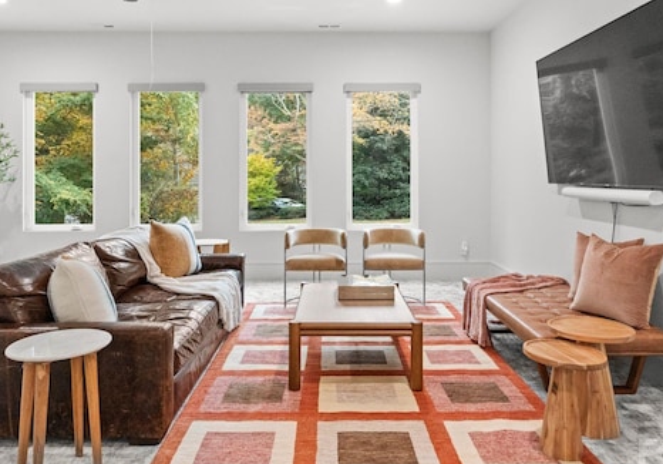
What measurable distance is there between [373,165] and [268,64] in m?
1.73

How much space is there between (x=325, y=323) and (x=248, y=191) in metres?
3.79

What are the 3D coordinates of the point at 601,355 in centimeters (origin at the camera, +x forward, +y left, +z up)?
(259, -122, -56)

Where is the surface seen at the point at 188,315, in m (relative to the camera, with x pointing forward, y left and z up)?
(3.34, 0.84, -0.49)

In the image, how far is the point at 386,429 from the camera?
8.97 feet

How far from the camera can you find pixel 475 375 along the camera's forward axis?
3.50 meters

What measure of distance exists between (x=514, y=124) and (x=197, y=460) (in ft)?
15.3

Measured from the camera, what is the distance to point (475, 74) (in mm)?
6601

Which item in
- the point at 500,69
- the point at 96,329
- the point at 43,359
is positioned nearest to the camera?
the point at 43,359

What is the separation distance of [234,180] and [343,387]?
3894mm

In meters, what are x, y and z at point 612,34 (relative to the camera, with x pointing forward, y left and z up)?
(3.41, -1.73, 1.21)

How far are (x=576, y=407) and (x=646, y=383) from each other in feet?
4.27

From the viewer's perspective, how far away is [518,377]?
346cm

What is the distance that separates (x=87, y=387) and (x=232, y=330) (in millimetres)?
2143

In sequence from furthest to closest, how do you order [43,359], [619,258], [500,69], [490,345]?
[500,69]
[490,345]
[619,258]
[43,359]

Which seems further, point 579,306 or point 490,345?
point 490,345

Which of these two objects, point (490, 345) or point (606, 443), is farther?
point (490, 345)

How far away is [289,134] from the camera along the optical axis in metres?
6.72

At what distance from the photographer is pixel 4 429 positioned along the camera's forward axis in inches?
102

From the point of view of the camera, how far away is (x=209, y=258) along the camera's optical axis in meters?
4.96

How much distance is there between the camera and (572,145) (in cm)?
416

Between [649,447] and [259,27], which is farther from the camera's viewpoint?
[259,27]

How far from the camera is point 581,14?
4.25 metres
